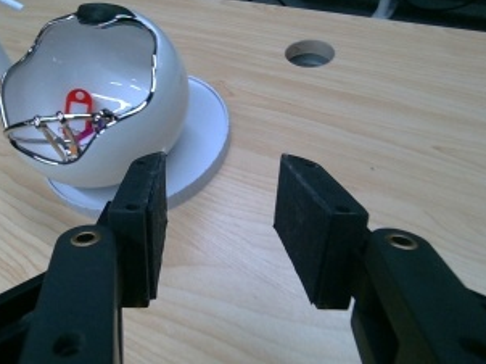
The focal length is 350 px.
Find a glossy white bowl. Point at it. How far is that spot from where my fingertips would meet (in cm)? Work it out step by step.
Where the fingertips would meet: pixel (221, 191), depth ≈ 11.2 cm
Glossy white bowl: pixel (100, 55), depth ≈ 28.4 cm
Ahead = object depth - fingertip depth = 28.4 - 11.2 = 17.2 cm
Right of the fingertips ≈ -8.5 cm
Down from the fingertips ≈ -10.0 cm
Distance = sqrt(ahead^2 + right^2 + down^2) = sqrt(17.2^2 + (-8.5)^2 + (-10.0)^2) = 21.6 cm
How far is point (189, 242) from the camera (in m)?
0.249
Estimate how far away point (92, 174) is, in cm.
22.5
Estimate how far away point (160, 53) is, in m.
0.219
